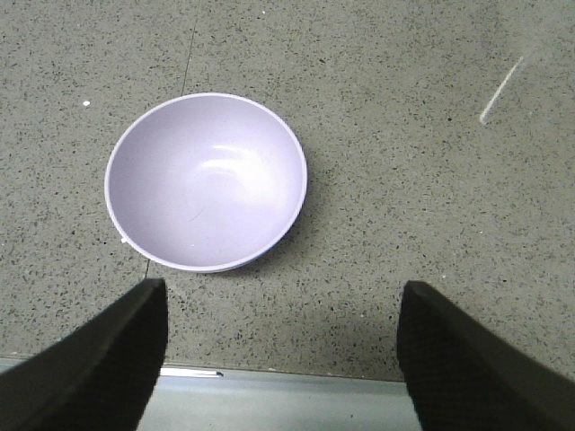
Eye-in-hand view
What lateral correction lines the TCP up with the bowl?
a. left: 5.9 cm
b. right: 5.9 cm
a.

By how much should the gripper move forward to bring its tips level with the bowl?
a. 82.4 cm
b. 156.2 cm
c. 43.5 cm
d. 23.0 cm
d.

